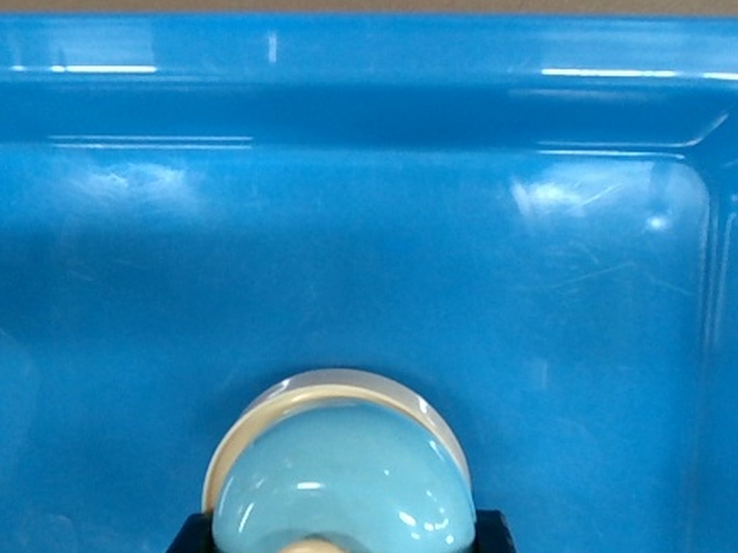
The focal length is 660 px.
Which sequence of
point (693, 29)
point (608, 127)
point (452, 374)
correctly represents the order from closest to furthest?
point (693, 29)
point (608, 127)
point (452, 374)

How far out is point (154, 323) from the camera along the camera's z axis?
172 mm

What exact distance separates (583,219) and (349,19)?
73 mm

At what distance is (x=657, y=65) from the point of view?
12.5 cm

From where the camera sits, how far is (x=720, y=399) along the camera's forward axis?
155mm

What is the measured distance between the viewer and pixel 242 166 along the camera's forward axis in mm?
166

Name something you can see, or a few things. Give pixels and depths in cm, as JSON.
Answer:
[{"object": "bell", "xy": [342, 547], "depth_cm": 12.1}]

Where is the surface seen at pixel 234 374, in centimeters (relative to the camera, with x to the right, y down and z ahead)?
(-3.5, 2.6, 17.2)

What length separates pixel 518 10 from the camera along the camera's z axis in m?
0.159

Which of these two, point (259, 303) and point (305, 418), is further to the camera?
point (259, 303)

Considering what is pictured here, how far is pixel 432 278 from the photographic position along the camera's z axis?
16.4 cm

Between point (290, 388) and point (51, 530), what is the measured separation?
0.286 feet

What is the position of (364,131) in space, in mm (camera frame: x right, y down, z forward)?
(-1, -34, 153)

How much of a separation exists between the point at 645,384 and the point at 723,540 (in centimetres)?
4.1

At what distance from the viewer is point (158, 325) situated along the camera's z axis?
0.172m

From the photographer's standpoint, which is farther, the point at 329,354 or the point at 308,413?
the point at 329,354

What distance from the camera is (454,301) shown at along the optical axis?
0.165 meters

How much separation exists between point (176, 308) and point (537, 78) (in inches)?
4.11
